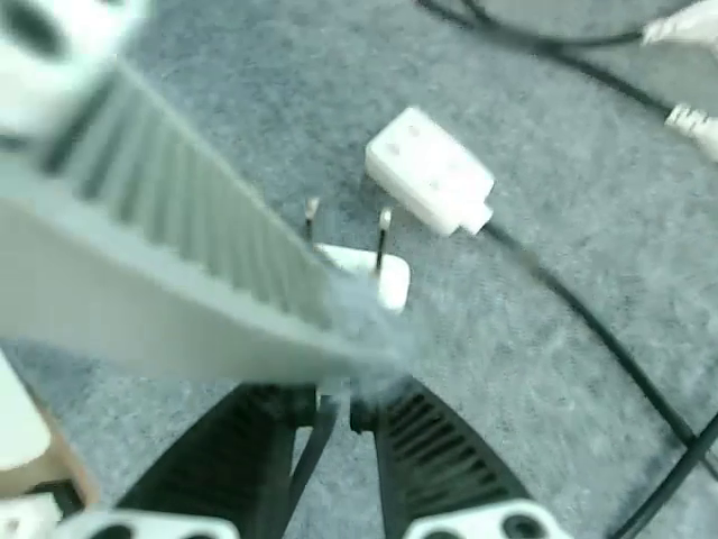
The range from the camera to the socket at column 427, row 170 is 199 millimetres.
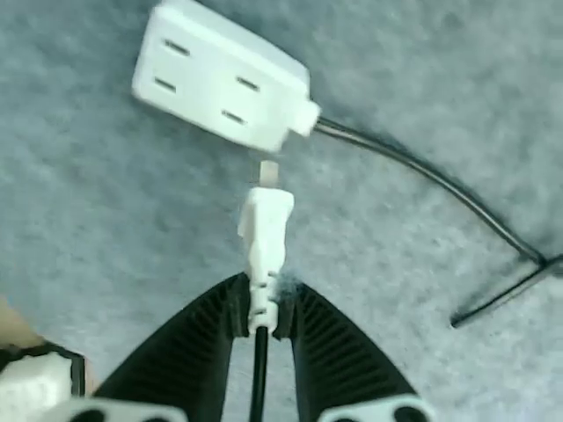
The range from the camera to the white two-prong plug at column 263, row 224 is 126 millimetres.
